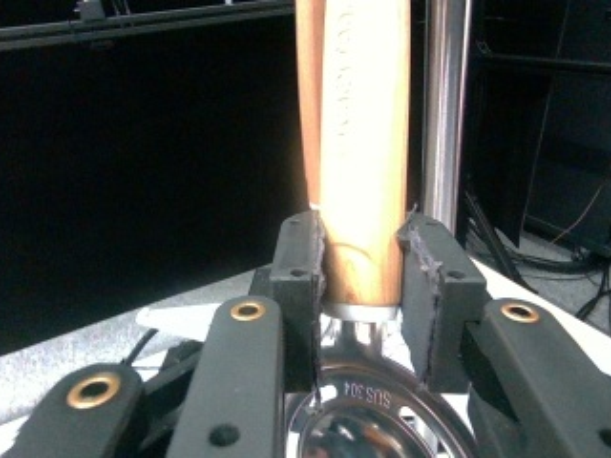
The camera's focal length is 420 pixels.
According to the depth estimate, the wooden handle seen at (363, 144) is 0.1 m from the camera.
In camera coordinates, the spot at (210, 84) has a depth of 1.1 m.
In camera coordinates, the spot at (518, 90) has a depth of 1.3 m.
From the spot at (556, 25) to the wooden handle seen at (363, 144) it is 1.4 m.
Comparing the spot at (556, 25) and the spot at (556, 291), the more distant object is the spot at (556, 291).
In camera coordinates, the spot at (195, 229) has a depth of 1.3 m.
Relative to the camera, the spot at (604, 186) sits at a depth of 1.3 m.
